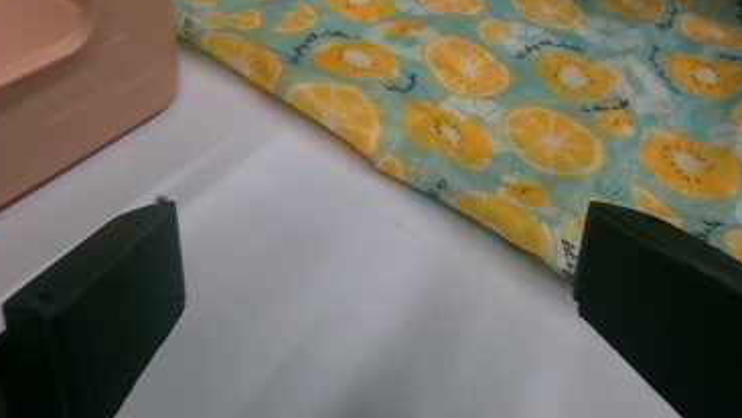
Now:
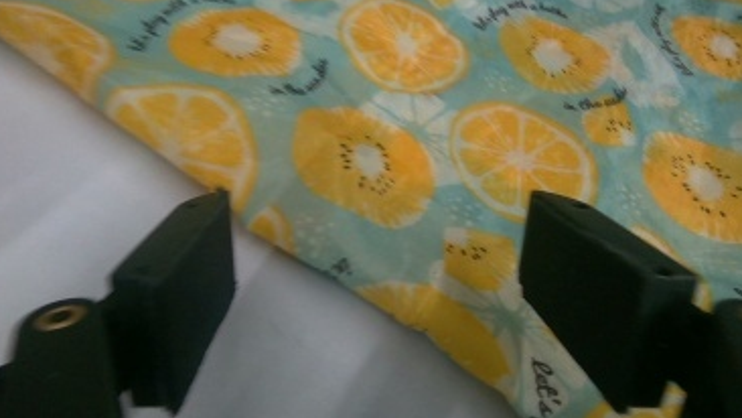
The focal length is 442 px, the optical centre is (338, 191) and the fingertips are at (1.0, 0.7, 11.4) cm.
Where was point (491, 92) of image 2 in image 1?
[529, 98]
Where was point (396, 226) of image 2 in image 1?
[471, 168]
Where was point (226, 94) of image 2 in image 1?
[359, 88]
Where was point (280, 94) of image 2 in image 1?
[391, 90]
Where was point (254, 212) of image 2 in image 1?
[381, 156]
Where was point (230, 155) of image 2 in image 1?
[367, 121]
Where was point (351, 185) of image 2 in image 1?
[443, 142]
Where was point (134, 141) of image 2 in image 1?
[300, 114]
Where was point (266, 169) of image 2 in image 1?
[388, 131]
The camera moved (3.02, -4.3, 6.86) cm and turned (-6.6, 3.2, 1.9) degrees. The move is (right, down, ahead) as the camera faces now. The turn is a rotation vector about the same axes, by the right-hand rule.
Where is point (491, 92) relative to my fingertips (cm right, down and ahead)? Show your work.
Same point in image 1: (529, 98)
Lens distortion: small
Corrected for the turn = (529, 98) rotated by (6.6, -3.2, -1.9) degrees = (502, 40)
Disparity in y = 40 - 92 = -52 px
Pixels from centre = 40 - 191 = -151 px
Depth = (focal length * move down - pixels from centre * move ahead) / disparity = (442 * (-4.3) - (-151) * 6.86) / (-52) = (-1900.6 - (-1035.86)) / (-52) = -864.74 / (-52) = 16.6 cm
Right of the camera = (x - centre x) * depth / focal length = (491 - 338) * 16.6 / 442 = 5.7 cm
Down from the camera = (y - centre y) * depth / focal length = (92 - 191) * 16.6 / 442 = -3.7 cm
Offset = (right, down, depth) - fingertips = (5.7, -3.7, 16.6) - (1.0, 0.7, 11.4) = (4.7, -4.4, 5.2) cm
Between the fingers? no
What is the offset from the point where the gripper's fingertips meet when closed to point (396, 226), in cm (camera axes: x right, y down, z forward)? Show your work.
Same point in image 1: (471, 168)
Lens distortion: small
Corrected for the turn = (471, 168) rotated by (6.6, -3.2, -1.9) degrees = (444, 113)
Disparity in y = 113 - 226 = -113 px
Pixels from centre = 113 - 191 = -78 px
Depth = (focal length * move down - pixels from centre * move ahead) / disparity = (442 * (-4.3) - (-78) * 6.86) / (-113) = (-1900.6 - (-535.08)) / (-113) = -1365.52 / (-113) = 12.1 cm
Right of the camera = (x - centre x) * depth / focal length = (396 - 338) * 12.1 / 442 = 1.6 cm
Down from the camera = (y - centre y) * depth / focal length = (226 - 191) * 12.1 / 442 = 1.0 cm
Offset = (right, down, depth) - fingertips = (1.6, 1.0, 12.1) - (1.0, 0.7, 11.4) = (0.6, 0.3, 0.7) cm
Between the fingers? maybe
